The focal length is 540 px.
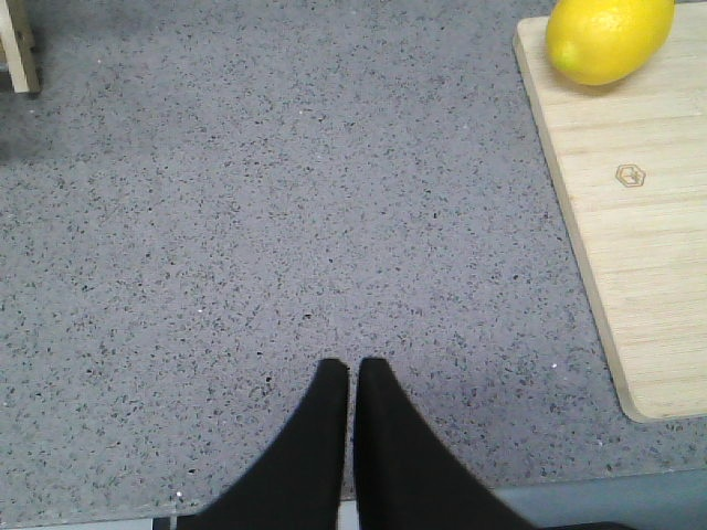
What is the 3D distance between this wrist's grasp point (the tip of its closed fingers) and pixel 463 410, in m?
0.198

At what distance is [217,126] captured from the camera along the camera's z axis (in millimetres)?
384

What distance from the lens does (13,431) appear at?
301 millimetres

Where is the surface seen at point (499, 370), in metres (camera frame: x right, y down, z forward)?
(0.081, 0.071, 0.305)

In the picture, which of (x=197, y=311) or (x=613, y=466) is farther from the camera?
(x=197, y=311)

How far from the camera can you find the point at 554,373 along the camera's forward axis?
0.303 metres

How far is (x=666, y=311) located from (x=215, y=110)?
0.312 m

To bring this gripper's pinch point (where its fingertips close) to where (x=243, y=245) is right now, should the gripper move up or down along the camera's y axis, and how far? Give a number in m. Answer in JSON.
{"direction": "up", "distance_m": 0.031}

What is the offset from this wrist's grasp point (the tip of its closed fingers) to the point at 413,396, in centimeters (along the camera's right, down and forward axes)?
(3.3, 5.2, 18.4)

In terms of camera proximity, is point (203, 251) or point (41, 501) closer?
point (41, 501)

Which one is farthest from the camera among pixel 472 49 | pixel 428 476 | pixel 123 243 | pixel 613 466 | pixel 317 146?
pixel 472 49

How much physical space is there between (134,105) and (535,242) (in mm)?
292

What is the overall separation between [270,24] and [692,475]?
39.8 centimetres

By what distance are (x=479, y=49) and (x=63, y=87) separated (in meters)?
0.307

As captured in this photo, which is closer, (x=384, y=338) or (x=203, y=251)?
(x=384, y=338)

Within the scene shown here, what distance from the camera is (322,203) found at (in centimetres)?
35.5

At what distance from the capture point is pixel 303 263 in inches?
13.27

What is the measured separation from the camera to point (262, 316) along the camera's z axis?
32.3 centimetres

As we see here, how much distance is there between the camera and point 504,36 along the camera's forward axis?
41.0 cm

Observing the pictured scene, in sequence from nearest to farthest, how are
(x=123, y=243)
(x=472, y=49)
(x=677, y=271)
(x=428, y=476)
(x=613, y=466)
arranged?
(x=428, y=476)
(x=613, y=466)
(x=677, y=271)
(x=123, y=243)
(x=472, y=49)

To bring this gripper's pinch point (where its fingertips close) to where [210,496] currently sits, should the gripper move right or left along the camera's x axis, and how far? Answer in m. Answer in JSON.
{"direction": "left", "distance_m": 0.074}

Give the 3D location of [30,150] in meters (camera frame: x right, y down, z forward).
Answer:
(-0.224, -0.063, 0.380)

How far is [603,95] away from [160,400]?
0.332m

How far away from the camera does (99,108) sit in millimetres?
394

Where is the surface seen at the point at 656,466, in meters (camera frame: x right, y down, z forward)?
(0.155, 0.114, 0.281)

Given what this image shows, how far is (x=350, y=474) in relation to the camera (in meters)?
0.108

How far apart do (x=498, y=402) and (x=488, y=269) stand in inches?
3.07
